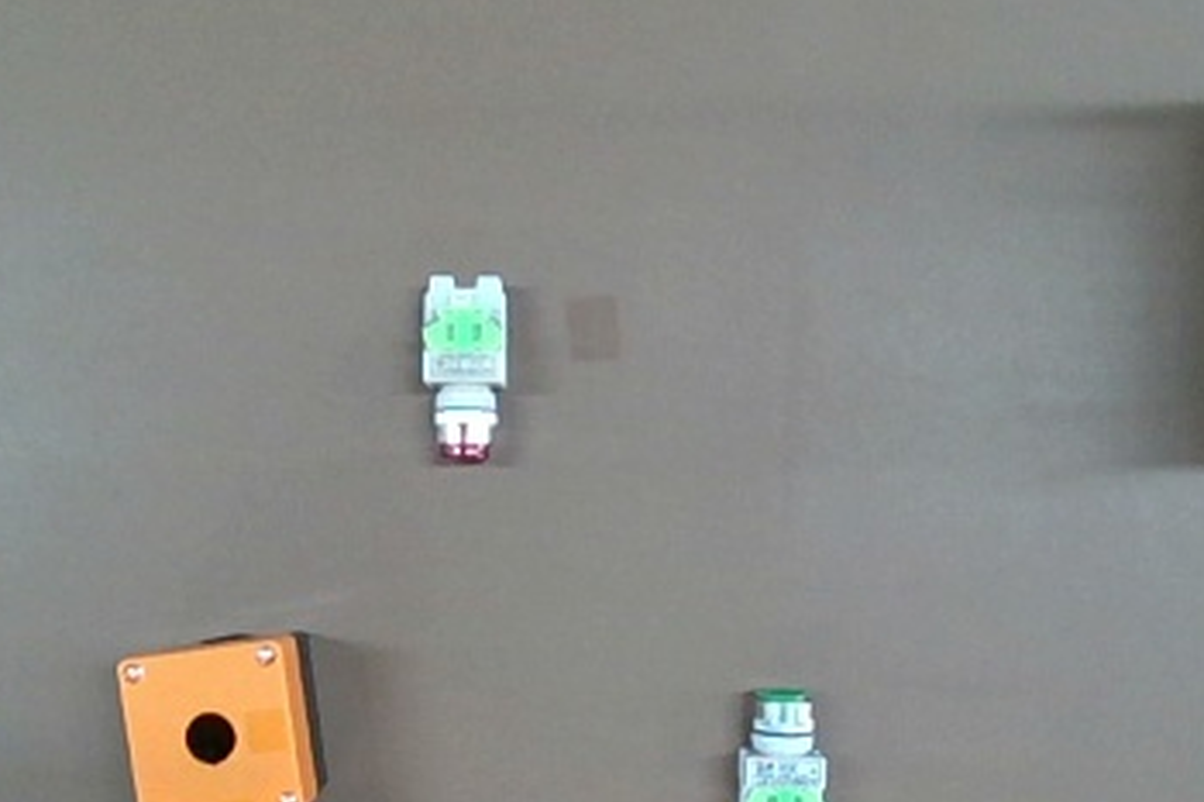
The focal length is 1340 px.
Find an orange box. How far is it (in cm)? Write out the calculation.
Location: (218, 714)
Opposite edges: (127, 747), (315, 720)
Apparent size = sqrt((315 - 127)**2 + (747 - 720)**2) = 190 px
True size ~ 8.0 cm
Distance = focal length * true size / apparent size = 1340 * 8.0 / 190 = 56.4 cm
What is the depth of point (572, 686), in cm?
63.2
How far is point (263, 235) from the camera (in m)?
0.62
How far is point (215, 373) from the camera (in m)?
0.62
